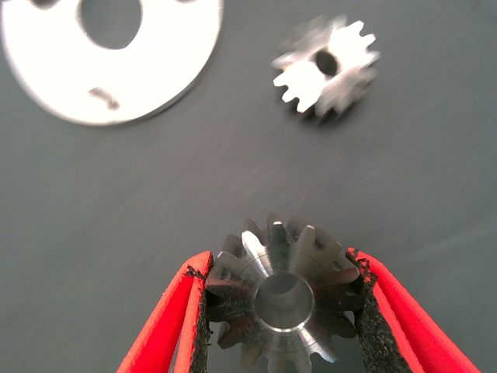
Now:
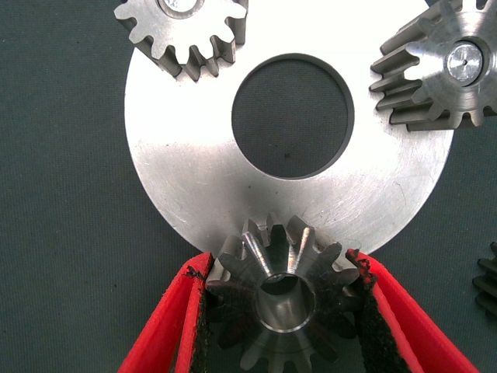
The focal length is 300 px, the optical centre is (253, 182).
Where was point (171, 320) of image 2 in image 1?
on the gripper
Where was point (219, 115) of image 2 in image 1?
[73, 20]
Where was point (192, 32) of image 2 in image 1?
out of view
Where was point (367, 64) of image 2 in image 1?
out of view
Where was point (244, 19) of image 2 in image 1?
out of view
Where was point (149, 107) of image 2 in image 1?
[32, 25]
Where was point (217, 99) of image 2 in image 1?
[70, 11]
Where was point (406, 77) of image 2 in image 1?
out of view
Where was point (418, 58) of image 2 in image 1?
out of view
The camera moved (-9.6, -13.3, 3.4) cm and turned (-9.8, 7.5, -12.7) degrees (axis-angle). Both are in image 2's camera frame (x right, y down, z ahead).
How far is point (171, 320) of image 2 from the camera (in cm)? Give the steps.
In image 1: it moves with the camera, so can't triangulate
Depth: about 7.0 cm
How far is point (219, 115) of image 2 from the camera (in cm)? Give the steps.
In image 1: (73, 20)
Lens distortion: small
Corrected for the turn = (73, 20) rotated by (9.8, -7.5, 12.7) degrees = (42, -126)
Shift in y = -126 - 115 = -241 px
Pixels from centre = -126 - 182 = -308 px
Depth = (focal length * move down - pixels from centre * move ahead) / shift = (300 * (-13.3) - (-308) * 3.4) / (-241) = (-3990 - (-1047.2)) / (-241) = -2942.8 / (-241) = 12.2 cm
